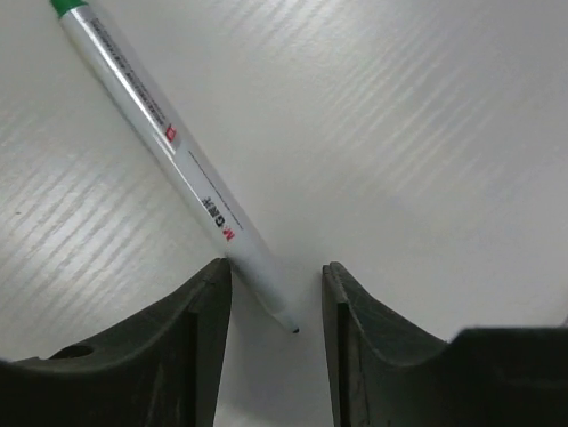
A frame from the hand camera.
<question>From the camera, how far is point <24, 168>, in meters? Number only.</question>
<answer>0.146</answer>
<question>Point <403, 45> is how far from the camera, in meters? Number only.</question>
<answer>0.145</answer>
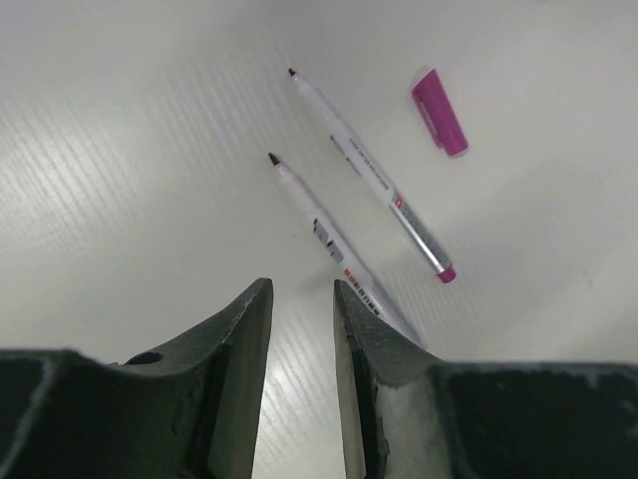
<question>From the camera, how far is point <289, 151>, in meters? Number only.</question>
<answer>0.192</answer>
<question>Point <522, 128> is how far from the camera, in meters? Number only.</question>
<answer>0.205</answer>
